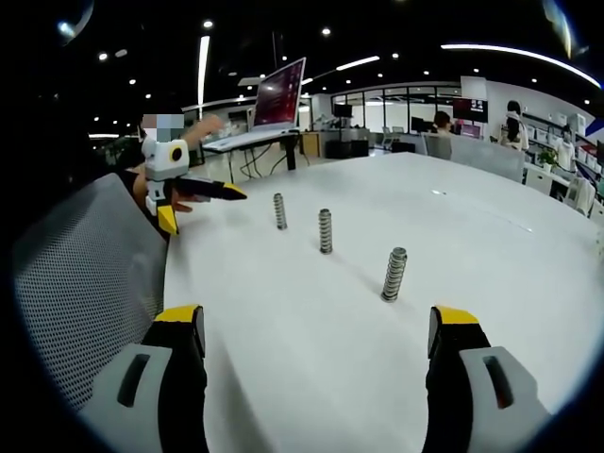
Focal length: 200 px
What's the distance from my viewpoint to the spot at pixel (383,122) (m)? That's 5.186 m.
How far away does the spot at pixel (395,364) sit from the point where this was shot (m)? About 0.114 m from the camera.
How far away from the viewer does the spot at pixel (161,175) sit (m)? I'd estimate 0.233 m.
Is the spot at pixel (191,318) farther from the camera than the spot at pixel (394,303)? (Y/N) N
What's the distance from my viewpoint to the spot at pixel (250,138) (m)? Depth: 0.537 m.
